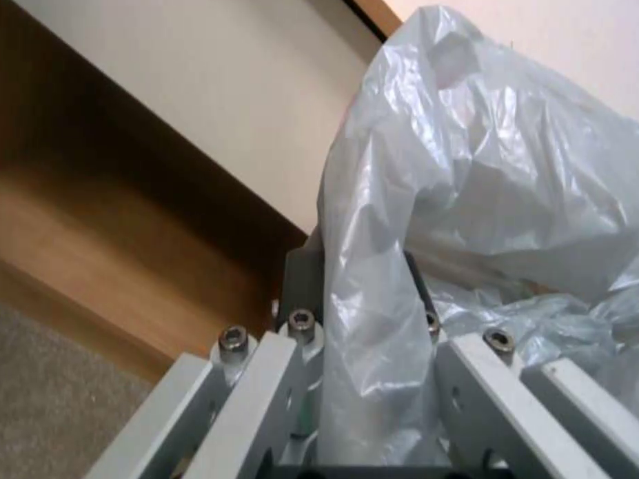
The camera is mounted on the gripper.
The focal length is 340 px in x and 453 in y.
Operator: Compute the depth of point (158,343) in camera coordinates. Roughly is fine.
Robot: It's about 16 in away.
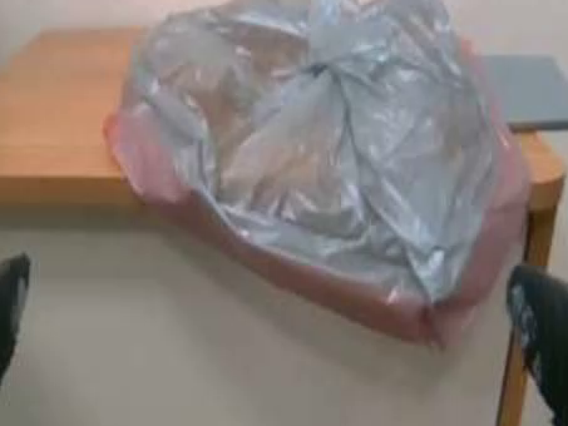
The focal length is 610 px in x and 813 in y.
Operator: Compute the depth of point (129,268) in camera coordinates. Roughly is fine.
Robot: It's about 14 in away.
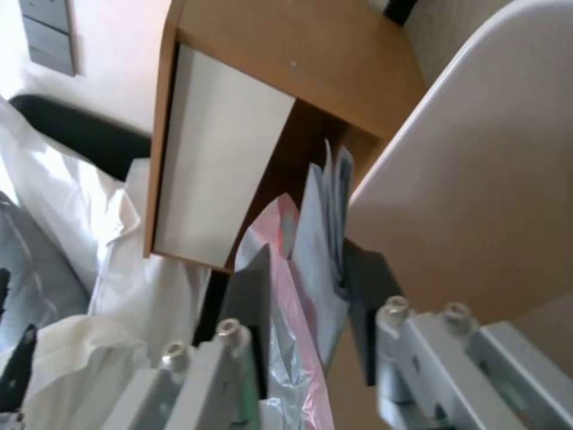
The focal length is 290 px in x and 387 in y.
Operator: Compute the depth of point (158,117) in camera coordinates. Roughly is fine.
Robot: It's about 14 in away.
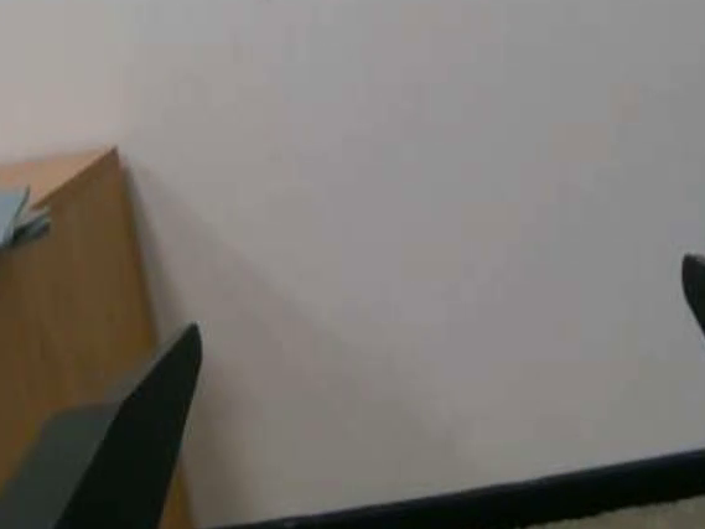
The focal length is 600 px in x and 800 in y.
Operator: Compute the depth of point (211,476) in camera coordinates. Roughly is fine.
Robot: It's about 31 in away.
